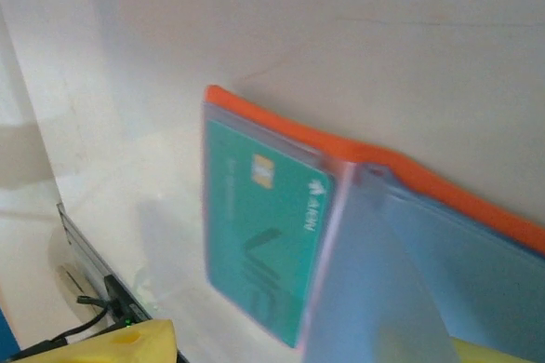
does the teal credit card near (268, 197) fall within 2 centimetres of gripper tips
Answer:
No
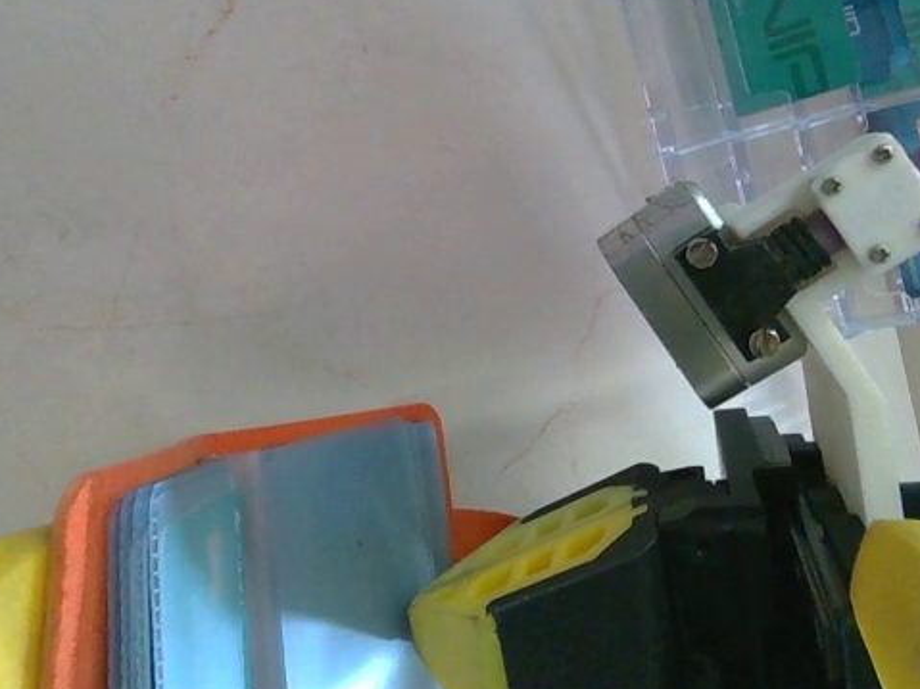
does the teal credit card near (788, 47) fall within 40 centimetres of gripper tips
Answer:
Yes
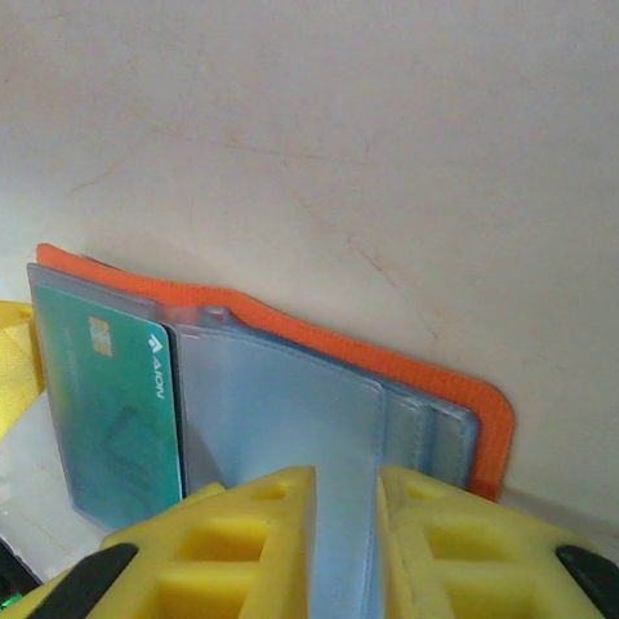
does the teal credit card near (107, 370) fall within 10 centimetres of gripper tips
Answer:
Yes
